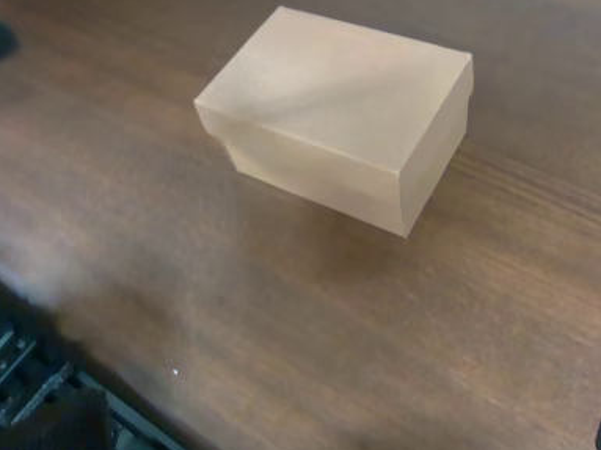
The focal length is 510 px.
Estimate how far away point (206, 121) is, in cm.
45.3
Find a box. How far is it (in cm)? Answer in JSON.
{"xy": [333, 104], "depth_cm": 40.7}
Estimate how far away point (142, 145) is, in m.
0.558
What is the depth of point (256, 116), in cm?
41.3
